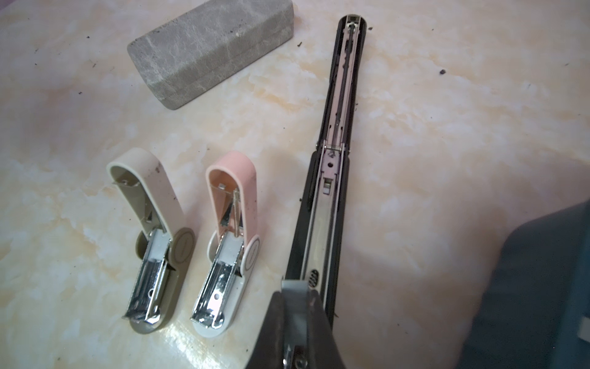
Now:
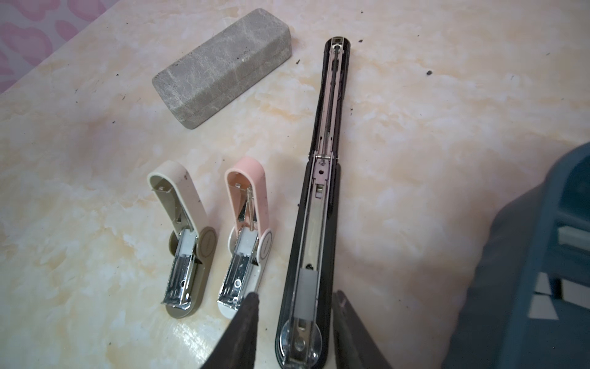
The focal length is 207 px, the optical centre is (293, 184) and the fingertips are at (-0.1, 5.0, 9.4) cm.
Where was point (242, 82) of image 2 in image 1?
[235, 61]
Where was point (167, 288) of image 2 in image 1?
[132, 298]
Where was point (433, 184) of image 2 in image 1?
[441, 196]
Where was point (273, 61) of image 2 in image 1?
[272, 40]
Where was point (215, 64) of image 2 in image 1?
[204, 36]
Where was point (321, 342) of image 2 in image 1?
out of view
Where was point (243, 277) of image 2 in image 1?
[223, 289]
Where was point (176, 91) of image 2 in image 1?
[156, 63]
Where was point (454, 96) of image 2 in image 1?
[468, 101]
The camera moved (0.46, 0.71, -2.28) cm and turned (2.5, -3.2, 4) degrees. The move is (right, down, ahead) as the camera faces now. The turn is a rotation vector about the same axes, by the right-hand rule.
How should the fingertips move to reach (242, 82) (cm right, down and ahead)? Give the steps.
Match in image 1: (235, 61)
Lens distortion: small
Without the rotation = (235, 61) rotated by (-2.5, 3.2, -4) degrees = (241, 78)
Parallax in y = 78 - 82 = -4 px, too small to triangulate
Depth: about 24.0 cm
Right of the camera: about -5.9 cm
Down from the camera: about -11.1 cm
From the fingertips = (right, down, depth) - fingertips = (-5.9, -11.1, 24.0) - (-0.1, 5.0, 9.4) = (-5.8, -16.1, 14.6) cm
Would the fingertips close on that exact spot? no
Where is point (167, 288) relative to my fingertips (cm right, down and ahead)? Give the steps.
Match in image 1: (132, 298)
Lens distortion: small
Without the rotation = (132, 298) rotated by (-2.5, 3.2, -4) degrees = (154, 316)
Parallax in y = 316 - 288 = 28 px
Pixels from centre = 316 - 184 = 132 px
Depth = (focal length * move down - pixels from centre * move ahead) / parallax = (207 * 0.71 - 132 * (-2.28)) / 28 = (146.97 - (-300.96)) / 28 = 447.93 / 28 = 16.0 cm
Right of the camera: about -9.7 cm
Down from the camera: about 7.5 cm
From the fingertips = (right, down, depth) - fingertips = (-9.7, 7.5, 16.0) - (-0.1, 5.0, 9.4) = (-9.6, 2.5, 6.6) cm
Would the fingertips close on that exact spot? no
